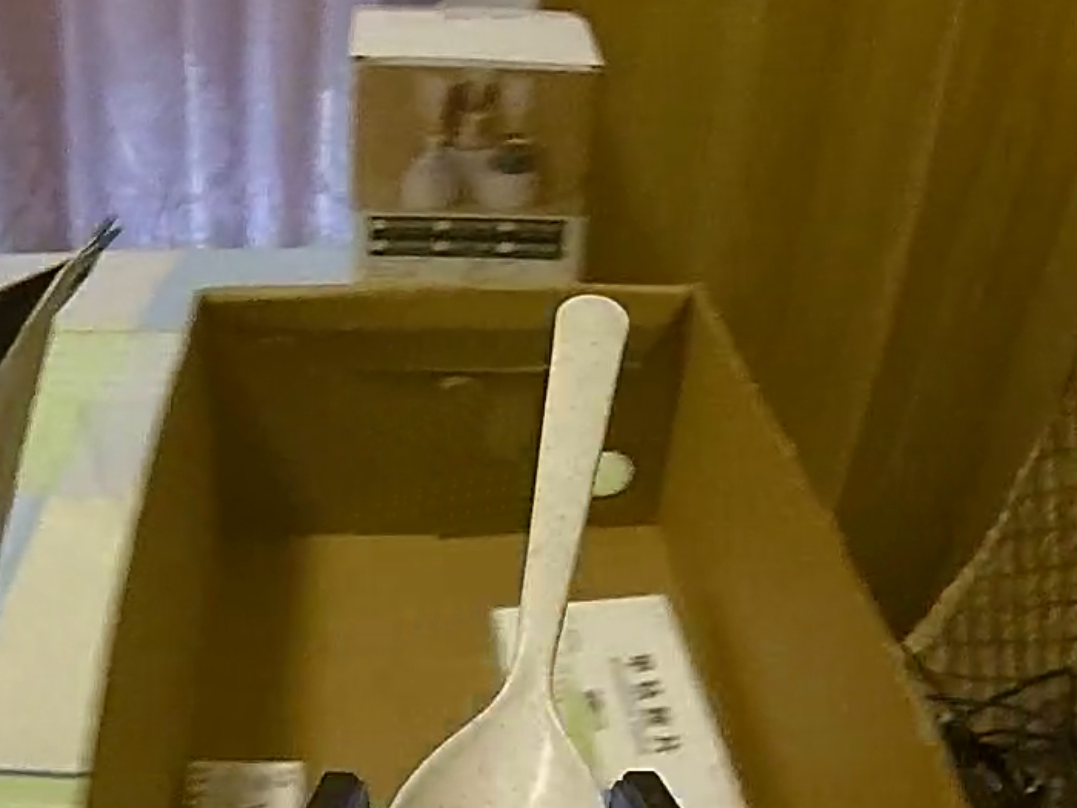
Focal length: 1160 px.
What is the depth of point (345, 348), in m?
0.473
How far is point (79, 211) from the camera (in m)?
1.613
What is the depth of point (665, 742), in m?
0.410
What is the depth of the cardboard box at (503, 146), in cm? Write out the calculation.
Actual size ~ 12.6 cm
Edge pixels: (352, 143), (589, 148)
Apparent size = sqrt((589 - 352)**2 + (148 - 143)**2) = 237 px
Depth = focal length * actual size / apparent size = 1160 * 12.6 / 237 = 61.7 cm
